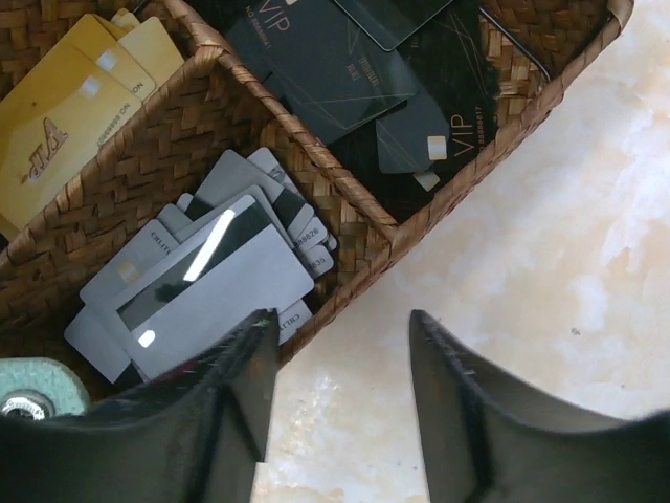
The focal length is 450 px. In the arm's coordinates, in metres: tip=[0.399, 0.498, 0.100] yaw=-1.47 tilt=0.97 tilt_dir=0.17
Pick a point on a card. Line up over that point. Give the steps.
Card: pixel (233, 272)
Where the gripper would land: (358, 310)
Gap right in the picture ≈ -0.057 m
Gap up in the picture ≈ 0.017 m
Picture right, in the arm's axes = (cos(yaw), sin(yaw)) = (cos(-1.47), sin(-1.47)) = (0.101, -0.995)
Picture up, in the arm's axes = (-sin(yaw), cos(yaw)) = (0.995, 0.101)
Move = gap right × picture right + gap up × picture up = -0.057 × (0.101, -0.995) + 0.017 × (0.995, 0.101) = (0.011, 0.058) m
Goal = tip + move = (0.399, 0.498) + (0.011, 0.058) = (0.410, 0.556) m
Length of the move = √(0.011² + 0.058²) = 0.059 m
Lined up before moving (within 0.02 m)? 0.059 ≥ 0.02, so no
